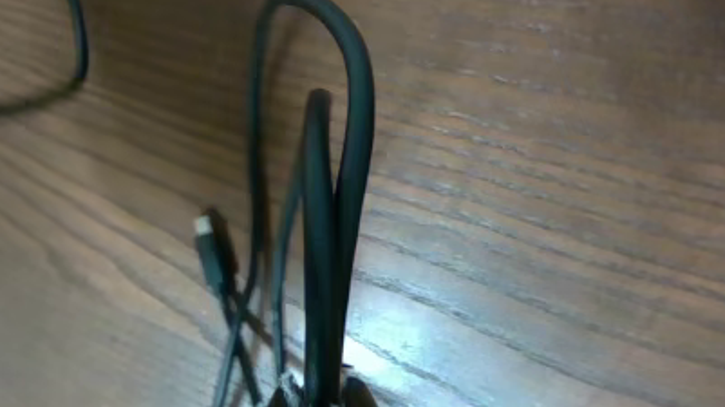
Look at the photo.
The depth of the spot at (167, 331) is 24.5 centimetres.
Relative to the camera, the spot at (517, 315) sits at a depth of 19.3 centimetres.
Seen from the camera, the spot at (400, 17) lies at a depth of 19.7 centimetres.
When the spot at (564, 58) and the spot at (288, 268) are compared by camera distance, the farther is the spot at (288, 268).
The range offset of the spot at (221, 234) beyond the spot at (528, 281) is 4.0 centimetres.
